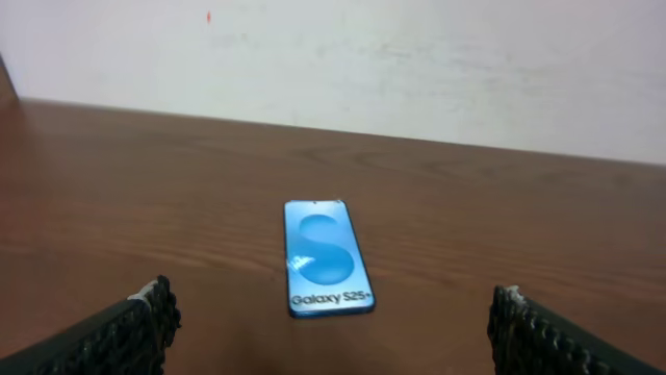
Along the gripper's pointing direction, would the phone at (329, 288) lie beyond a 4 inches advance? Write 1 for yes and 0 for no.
1

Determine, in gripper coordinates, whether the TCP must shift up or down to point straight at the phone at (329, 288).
down

